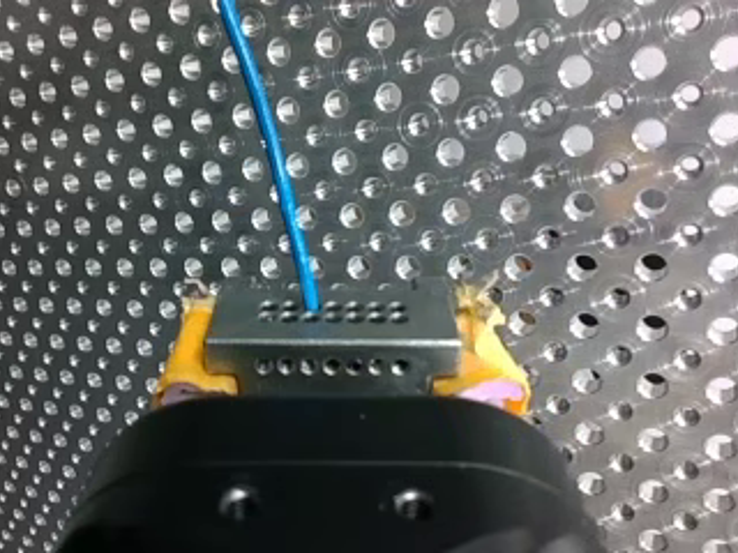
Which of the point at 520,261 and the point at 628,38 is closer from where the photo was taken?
the point at 628,38

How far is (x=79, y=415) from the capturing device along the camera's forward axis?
369 millimetres

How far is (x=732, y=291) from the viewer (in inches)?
8.39

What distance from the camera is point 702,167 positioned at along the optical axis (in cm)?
20.5

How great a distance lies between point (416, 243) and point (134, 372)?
17.0cm

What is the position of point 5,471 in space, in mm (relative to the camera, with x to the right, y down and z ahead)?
(-226, 121, 418)

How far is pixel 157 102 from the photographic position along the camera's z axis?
0.274m

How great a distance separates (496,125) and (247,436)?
0.166 metres

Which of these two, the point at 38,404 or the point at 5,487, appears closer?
the point at 38,404

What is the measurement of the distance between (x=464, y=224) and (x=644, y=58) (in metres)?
0.073

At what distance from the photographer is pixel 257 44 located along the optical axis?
0.814 ft

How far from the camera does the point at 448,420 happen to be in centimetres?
8.6

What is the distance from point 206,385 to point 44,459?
1.095ft

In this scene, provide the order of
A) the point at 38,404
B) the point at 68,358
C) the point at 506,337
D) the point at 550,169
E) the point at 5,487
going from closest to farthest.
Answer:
the point at 550,169 → the point at 506,337 → the point at 68,358 → the point at 38,404 → the point at 5,487

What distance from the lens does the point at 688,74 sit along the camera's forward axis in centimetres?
19.8

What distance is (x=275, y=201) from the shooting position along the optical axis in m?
0.268

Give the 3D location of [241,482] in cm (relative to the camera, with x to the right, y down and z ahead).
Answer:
(-1.4, 2.3, 7.6)

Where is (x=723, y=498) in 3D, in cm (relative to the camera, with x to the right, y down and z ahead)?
(11.7, 7.4, 23.6)

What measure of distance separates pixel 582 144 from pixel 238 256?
0.141 metres

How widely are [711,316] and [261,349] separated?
158 mm

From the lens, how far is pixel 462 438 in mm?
83

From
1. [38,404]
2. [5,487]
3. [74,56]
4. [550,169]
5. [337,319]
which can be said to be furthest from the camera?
[5,487]

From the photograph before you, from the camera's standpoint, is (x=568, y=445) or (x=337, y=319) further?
(x=568, y=445)
